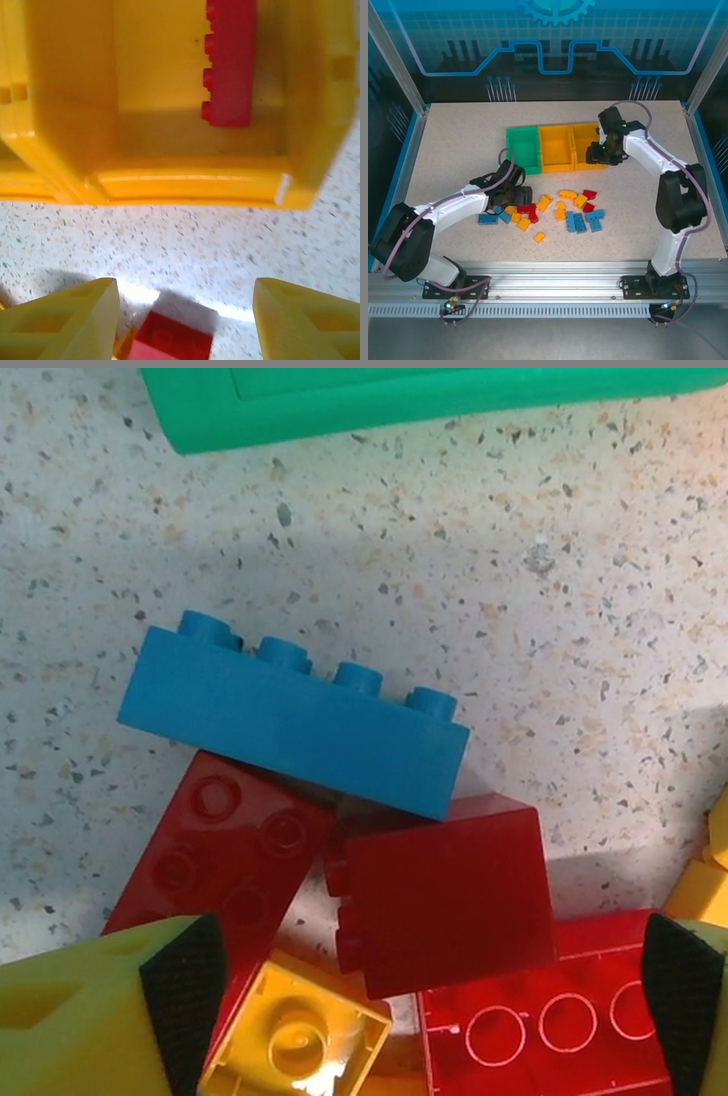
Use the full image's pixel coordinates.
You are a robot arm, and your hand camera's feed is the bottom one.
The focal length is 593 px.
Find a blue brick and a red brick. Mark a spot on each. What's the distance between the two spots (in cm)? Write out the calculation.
Blue brick: pixel (291, 713), depth ≈ 11.1 cm
Red brick: pixel (451, 893), depth ≈ 11.4 cm
Gap across the image ≈ 4.6 cm
Depth gap = 11.4 - 11.1 = 0.3 cm
Total distance = sqrt(gap across the image^2 + depth gap^2) = sqrt(4.6^2 + 0.3^2) = 4.6 cm
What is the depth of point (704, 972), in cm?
7.4
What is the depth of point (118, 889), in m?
0.136
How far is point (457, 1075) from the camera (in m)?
0.125
